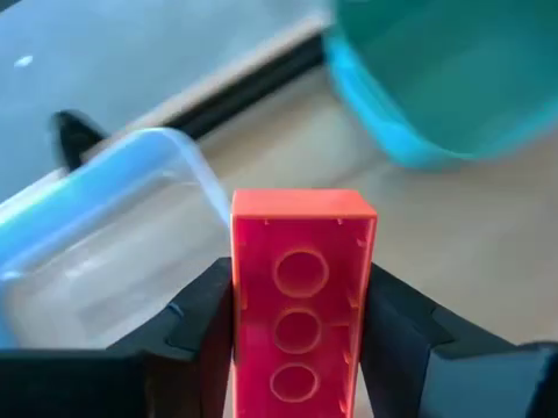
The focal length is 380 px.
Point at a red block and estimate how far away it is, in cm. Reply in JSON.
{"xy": [303, 230], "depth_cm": 7.8}
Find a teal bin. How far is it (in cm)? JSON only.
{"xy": [463, 74], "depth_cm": 29.0}
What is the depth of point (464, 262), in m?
0.27
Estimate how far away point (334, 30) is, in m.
0.24
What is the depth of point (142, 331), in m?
0.07
